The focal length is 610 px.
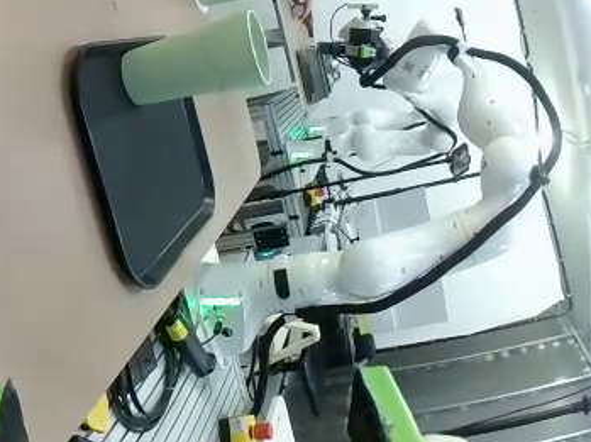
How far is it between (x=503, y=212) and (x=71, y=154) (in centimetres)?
84.8

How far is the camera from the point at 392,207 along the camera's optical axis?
311.9 centimetres

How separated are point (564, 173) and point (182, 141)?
4217 mm

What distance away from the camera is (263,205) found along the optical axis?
3.02 m

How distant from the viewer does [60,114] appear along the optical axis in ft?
1.70

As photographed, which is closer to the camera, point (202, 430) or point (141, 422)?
point (141, 422)

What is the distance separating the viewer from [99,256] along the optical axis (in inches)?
21.68

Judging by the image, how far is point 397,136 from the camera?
2.83 m

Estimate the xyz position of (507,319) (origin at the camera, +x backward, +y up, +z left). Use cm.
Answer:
(-469.2, -79.0, -170.8)

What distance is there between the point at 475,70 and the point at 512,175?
0.28 m

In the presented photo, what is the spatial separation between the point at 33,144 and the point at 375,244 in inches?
29.51

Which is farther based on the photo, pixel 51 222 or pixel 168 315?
pixel 168 315

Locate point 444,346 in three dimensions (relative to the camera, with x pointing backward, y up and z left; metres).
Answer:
(-4.949, -1.039, -1.255)

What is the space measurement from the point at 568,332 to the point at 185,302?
14.720 ft

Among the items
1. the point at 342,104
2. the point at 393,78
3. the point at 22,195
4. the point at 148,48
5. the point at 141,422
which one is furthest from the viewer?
the point at 342,104

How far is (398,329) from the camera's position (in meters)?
4.75

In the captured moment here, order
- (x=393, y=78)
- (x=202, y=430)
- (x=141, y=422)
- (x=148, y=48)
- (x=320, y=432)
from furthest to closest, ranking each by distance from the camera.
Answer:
(x=320, y=432)
(x=393, y=78)
(x=202, y=430)
(x=141, y=422)
(x=148, y=48)

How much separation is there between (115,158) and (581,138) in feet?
13.80

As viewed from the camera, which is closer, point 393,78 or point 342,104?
point 393,78

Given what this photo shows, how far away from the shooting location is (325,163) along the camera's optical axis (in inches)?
116.47

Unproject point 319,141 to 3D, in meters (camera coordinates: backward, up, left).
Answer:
(-3.004, 0.390, -0.121)

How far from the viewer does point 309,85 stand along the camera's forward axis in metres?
2.73

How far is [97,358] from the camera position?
0.52 metres
